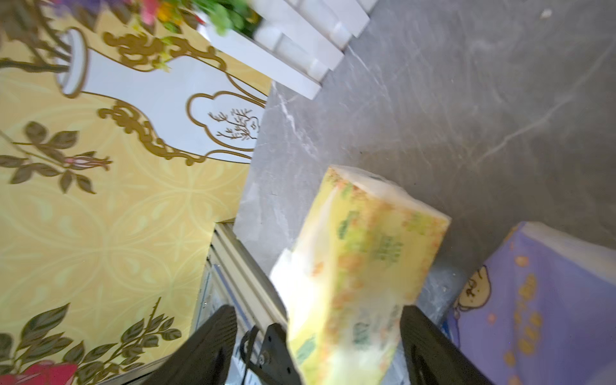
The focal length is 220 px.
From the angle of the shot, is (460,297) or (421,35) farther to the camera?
(421,35)

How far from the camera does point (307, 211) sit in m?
0.24

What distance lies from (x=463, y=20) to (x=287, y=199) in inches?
8.50

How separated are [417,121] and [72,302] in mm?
502

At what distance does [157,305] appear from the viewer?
1.300 ft

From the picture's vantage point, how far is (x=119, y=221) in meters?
0.32

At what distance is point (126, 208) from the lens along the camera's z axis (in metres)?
0.32

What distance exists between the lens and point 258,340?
271mm

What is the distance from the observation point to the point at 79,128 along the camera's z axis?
0.26m

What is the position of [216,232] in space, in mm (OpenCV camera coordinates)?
(-185, 69, 406)

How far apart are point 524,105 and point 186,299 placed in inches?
21.14

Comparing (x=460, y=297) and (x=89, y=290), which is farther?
(x=89, y=290)

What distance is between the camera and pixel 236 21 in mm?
160

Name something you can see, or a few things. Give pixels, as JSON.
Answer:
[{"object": "blurred pale yellow box", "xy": [360, 266]}]

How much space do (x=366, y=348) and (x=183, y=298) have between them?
43.3cm

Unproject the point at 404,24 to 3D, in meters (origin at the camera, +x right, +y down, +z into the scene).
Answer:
(0.076, -0.134, 0.184)

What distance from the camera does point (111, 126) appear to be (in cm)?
27.4

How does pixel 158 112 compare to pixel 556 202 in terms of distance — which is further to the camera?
pixel 158 112
